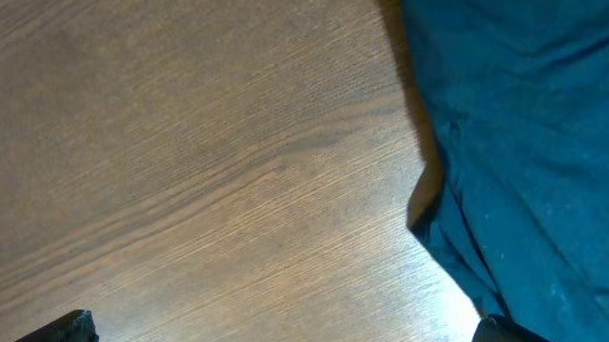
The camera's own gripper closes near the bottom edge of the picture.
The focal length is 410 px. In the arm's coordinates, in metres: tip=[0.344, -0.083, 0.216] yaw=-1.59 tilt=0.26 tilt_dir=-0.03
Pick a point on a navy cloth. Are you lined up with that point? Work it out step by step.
Navy cloth: at (548, 41)
Where the gripper would land: (285, 180)
Gap right in the picture ~ 0.172 m
Gap up in the picture ~ 0.099 m
Picture right, in the arm's axes = (cos(yaw), sin(yaw)) = (cos(-1.59), sin(-1.59)) = (-0.019, -1.000)
Picture up, in the arm's axes = (-sin(yaw), cos(yaw)) = (1.000, -0.019)
Move = gap right * picture right + gap up * picture up = 0.172 * (-0.019, -1.000) + 0.099 * (1.000, -0.019) = (0.096, -0.174) m
New position = tip + move = (0.344, -0.083) + (0.096, -0.174) = (0.440, -0.257) m
Distance to move = sqrt(0.096**2 + (-0.174)**2) = 0.199 m
Lined up (within 0.02 m)? 0.199 >= 0.02, so no
